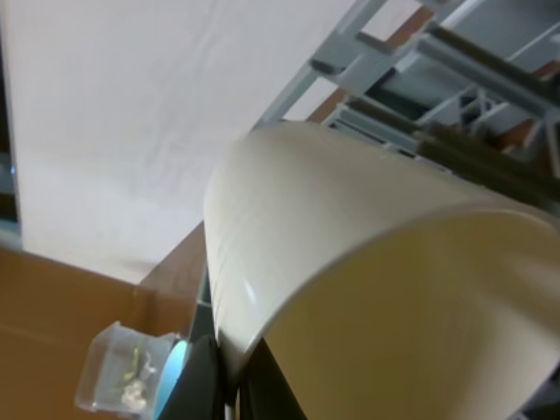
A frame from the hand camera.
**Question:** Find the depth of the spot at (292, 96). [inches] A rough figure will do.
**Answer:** approx. 12 in

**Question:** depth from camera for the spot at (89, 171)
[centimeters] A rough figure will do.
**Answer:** approx. 73 cm

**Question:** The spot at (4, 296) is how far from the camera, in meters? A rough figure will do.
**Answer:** approx. 1.15 m

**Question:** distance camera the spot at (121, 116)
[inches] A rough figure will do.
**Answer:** approx. 23 in

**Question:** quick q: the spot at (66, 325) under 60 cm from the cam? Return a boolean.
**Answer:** false

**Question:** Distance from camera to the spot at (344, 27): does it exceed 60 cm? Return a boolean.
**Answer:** false

